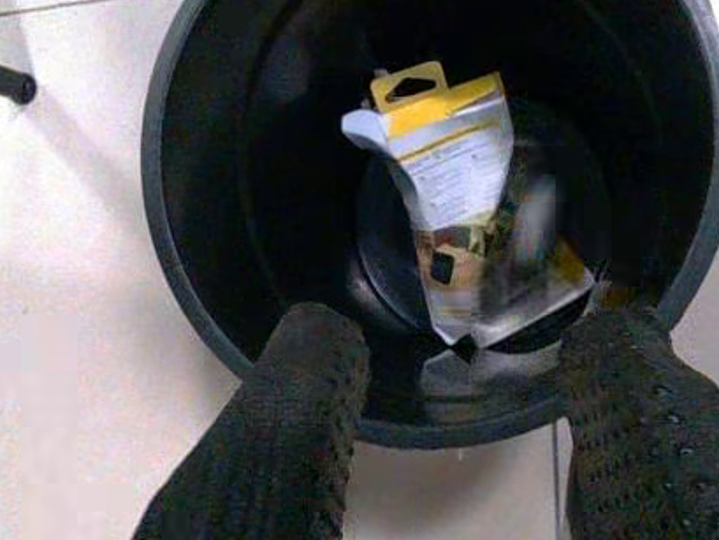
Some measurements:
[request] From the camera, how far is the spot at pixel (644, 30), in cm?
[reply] 29.8
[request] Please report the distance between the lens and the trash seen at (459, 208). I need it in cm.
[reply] 43.0
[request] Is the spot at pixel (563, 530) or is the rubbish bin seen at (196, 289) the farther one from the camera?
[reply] spot at pixel (563, 530)
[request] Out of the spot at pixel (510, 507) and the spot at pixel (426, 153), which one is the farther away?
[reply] spot at pixel (510, 507)
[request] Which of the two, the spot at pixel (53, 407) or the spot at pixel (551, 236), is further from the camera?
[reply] spot at pixel (53, 407)
